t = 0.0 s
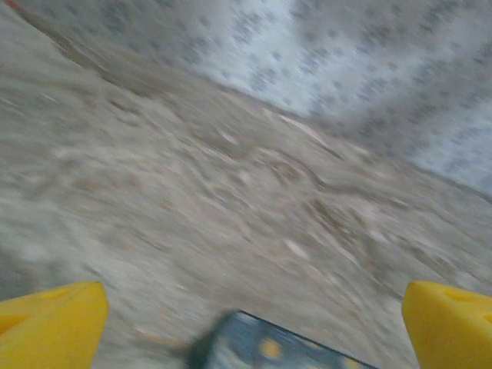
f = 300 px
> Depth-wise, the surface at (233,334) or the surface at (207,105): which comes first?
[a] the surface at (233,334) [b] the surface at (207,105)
a
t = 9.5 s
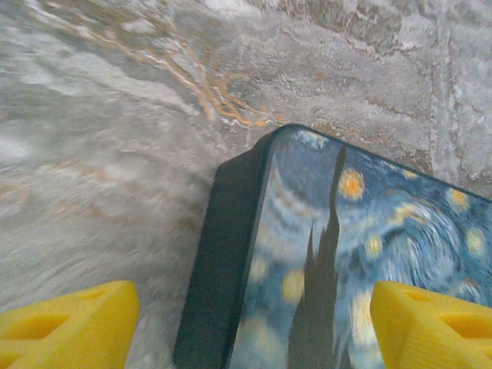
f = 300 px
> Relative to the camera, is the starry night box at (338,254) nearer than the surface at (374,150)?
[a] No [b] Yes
b
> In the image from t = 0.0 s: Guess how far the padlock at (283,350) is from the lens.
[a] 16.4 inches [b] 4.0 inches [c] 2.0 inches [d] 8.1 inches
d
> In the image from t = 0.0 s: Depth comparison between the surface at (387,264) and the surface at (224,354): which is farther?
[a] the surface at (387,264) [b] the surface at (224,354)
a
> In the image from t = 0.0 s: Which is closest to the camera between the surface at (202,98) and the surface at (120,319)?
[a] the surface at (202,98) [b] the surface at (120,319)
b
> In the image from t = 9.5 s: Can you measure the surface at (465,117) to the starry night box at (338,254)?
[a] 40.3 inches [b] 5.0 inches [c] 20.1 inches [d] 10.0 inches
d
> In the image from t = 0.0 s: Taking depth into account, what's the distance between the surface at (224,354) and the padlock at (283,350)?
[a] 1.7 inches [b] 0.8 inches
a
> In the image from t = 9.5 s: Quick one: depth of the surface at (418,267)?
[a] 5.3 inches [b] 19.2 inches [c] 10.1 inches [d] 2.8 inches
a
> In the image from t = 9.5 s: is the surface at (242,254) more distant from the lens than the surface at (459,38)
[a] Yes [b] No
b
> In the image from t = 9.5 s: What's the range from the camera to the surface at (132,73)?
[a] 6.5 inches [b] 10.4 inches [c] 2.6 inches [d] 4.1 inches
a
